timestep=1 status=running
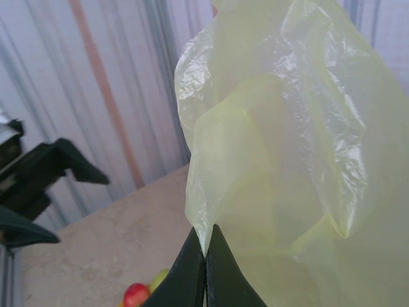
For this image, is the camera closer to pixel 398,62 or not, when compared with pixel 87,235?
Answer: yes
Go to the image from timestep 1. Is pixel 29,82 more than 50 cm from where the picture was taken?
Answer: yes
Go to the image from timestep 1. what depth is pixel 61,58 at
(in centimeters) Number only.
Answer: 75.1
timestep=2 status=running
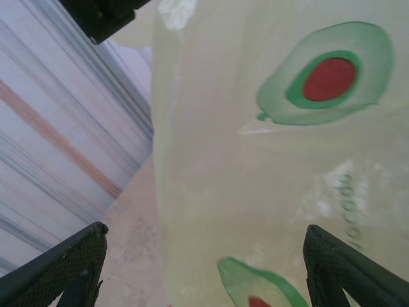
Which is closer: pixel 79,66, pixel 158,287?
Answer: pixel 158,287
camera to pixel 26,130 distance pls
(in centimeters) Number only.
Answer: 62.3
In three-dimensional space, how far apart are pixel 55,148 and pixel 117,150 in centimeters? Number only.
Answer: 17.7
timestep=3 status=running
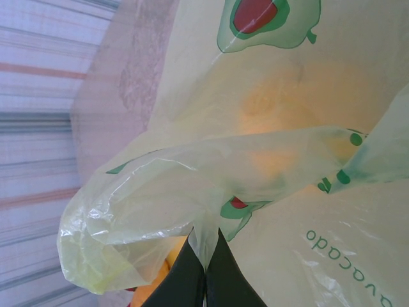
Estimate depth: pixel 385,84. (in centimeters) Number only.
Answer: 15.2
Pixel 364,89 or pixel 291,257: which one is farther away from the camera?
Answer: pixel 291,257
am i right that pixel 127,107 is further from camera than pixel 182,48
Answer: yes
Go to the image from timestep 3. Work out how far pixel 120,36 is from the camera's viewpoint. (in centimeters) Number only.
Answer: 46.5
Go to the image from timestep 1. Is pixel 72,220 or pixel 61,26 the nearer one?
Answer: pixel 61,26
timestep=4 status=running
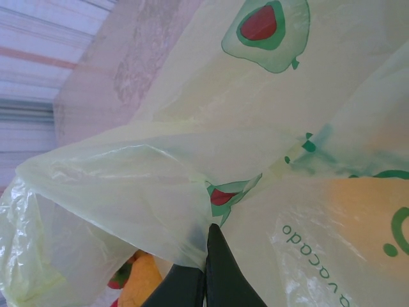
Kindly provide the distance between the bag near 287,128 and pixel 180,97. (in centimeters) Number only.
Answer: 14.6
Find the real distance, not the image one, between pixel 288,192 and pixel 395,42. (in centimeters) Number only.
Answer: 12.8
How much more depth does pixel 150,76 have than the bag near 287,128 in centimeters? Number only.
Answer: 17.1
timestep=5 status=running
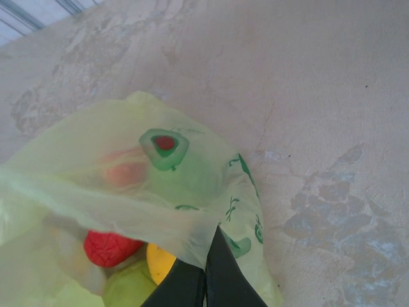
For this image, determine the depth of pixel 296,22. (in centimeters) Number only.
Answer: 29.7
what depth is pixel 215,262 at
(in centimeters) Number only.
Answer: 7.0
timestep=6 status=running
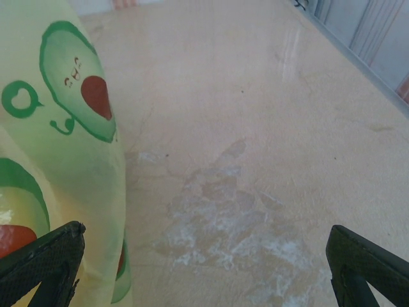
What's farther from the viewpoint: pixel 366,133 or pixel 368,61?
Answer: pixel 368,61
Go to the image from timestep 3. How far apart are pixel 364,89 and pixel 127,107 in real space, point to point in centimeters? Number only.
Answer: 38.8
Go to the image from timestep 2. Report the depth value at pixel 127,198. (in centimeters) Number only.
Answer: 70.2
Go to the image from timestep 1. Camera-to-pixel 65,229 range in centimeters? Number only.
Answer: 83.5
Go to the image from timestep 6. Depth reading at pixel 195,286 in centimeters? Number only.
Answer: 15.9
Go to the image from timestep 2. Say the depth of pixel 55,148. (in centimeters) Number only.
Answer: 67.2
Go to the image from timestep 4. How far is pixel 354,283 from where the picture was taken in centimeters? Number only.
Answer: 17.8
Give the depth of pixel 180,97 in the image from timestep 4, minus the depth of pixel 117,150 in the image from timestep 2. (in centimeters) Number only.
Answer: -49.1
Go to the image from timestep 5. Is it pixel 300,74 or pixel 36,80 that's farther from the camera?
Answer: pixel 36,80
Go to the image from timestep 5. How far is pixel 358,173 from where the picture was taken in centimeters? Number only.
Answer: 24.9
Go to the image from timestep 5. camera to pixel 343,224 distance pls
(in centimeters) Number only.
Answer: 24.6
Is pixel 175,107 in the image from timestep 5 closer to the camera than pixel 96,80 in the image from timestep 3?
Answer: yes
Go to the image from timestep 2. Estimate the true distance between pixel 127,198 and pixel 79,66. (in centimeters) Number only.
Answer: 40.2
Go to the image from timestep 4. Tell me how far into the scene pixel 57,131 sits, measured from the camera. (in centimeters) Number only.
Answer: 78.2
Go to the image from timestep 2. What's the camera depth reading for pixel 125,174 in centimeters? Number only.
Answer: 81.9
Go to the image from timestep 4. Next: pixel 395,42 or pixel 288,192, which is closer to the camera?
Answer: pixel 395,42
